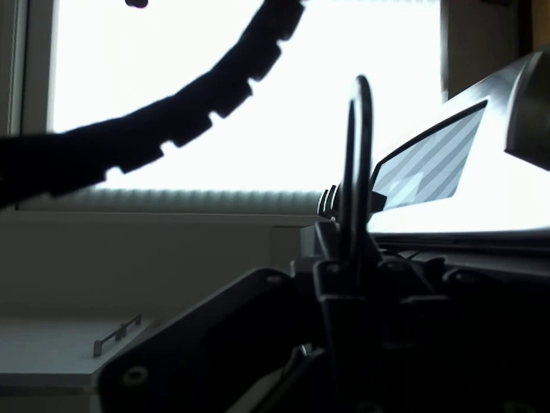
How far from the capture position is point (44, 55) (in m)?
1.633

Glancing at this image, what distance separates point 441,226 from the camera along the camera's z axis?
340mm

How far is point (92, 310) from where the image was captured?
1.494m

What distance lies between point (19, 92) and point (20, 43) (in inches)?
7.40

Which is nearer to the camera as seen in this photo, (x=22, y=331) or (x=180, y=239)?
(x=22, y=331)

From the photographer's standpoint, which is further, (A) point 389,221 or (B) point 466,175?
(A) point 389,221

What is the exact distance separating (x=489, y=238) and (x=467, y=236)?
23 millimetres

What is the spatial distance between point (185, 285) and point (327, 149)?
2.478 ft

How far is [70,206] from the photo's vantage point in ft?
5.230

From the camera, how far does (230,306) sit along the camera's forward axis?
108mm

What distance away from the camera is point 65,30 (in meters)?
1.651

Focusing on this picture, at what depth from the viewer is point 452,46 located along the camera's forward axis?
1.726m

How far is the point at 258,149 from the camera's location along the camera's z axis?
1649mm

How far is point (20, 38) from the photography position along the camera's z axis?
1.597 m

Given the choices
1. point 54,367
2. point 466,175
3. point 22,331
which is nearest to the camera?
point 466,175

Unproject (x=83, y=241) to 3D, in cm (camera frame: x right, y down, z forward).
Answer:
(-70.2, 12.8, 152.1)

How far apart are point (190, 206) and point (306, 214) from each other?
0.451 meters

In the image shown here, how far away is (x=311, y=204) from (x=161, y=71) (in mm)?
795

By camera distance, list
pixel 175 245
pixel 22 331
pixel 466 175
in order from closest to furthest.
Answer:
pixel 466 175 < pixel 22 331 < pixel 175 245

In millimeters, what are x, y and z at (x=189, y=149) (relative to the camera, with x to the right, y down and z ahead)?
(-335, -220, 1630)

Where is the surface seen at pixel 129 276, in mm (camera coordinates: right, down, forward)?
(-531, 254, 1512)

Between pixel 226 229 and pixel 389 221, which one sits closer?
pixel 389 221

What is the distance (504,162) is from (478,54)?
1.702 meters
